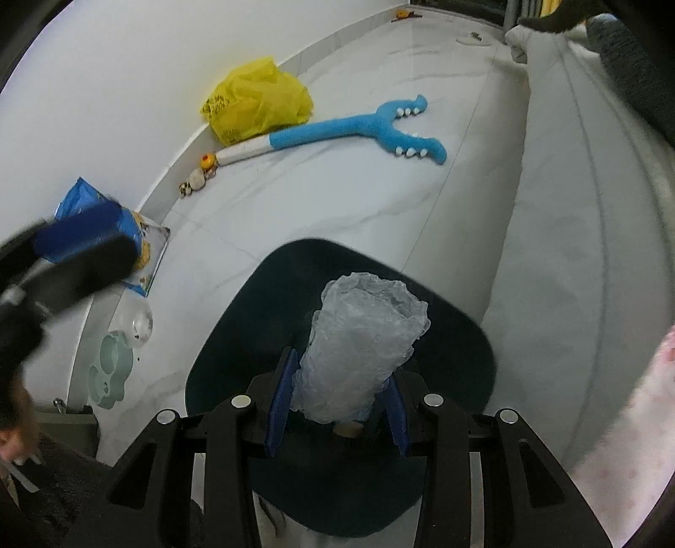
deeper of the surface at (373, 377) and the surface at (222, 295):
The surface at (222, 295)
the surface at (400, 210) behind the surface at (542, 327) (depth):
39cm
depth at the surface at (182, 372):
51cm
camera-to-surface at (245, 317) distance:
23cm
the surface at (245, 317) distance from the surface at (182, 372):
43cm
